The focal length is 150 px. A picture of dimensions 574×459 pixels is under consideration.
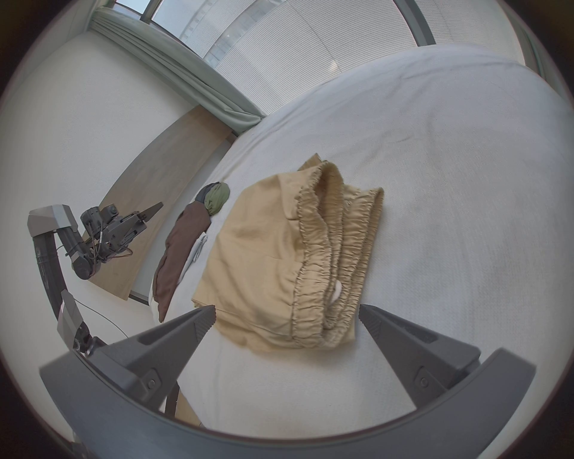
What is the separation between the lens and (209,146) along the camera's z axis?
3.503 feet

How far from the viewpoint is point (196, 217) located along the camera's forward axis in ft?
1.58

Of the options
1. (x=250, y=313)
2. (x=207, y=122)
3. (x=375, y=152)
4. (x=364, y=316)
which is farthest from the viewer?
(x=207, y=122)

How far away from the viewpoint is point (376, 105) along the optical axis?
23.9cm

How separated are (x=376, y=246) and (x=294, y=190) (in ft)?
0.34

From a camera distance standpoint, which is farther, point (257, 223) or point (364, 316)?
point (257, 223)

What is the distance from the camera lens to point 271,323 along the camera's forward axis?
0.384 feet

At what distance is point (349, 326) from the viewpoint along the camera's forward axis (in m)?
0.11

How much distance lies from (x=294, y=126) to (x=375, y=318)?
54.5 centimetres

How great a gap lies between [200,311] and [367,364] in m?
0.12

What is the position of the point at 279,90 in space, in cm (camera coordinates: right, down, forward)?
(-5.7, -109.7, 96.8)

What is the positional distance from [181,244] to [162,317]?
0.800ft

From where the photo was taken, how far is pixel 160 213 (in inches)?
30.83

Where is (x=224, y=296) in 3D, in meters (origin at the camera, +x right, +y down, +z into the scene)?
(-0.073, 0.079, 0.168)

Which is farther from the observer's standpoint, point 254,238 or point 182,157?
point 182,157

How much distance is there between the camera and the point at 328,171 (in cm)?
13.4

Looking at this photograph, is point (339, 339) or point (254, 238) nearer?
point (339, 339)

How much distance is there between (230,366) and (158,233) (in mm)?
946

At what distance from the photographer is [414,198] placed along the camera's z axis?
121 mm

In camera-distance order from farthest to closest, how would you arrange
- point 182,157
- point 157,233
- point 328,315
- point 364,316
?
point 182,157, point 157,233, point 328,315, point 364,316

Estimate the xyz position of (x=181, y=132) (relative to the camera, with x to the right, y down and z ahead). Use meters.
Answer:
(-0.779, -0.720, 0.894)

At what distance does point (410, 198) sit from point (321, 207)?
90mm

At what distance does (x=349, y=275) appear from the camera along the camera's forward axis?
0.395 ft
